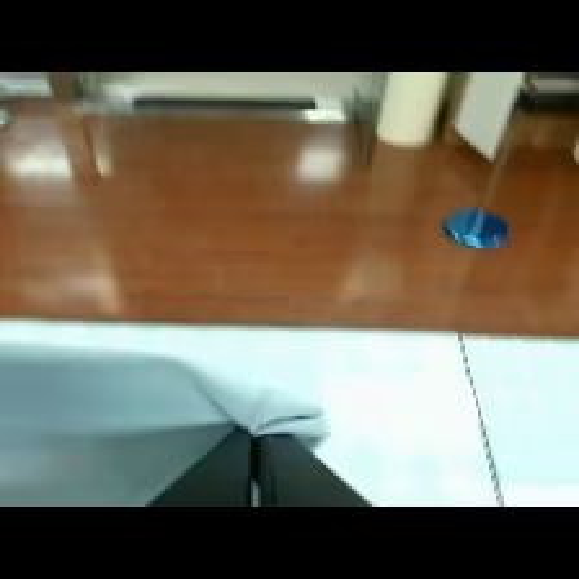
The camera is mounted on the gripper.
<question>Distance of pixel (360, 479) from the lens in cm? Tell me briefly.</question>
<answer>Pixel (360, 479) appears at a camera distance of 67.6 cm.</answer>
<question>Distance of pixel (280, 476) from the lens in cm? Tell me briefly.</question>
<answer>Pixel (280, 476) appears at a camera distance of 14.9 cm.</answer>
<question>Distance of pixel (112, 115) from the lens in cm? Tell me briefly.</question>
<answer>Pixel (112, 115) appears at a camera distance of 133.7 cm.</answer>
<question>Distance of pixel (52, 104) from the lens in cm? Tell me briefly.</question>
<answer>Pixel (52, 104) appears at a camera distance of 135.7 cm.</answer>
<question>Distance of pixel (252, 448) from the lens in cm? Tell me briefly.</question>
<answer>Pixel (252, 448) appears at a camera distance of 17.3 cm.</answer>
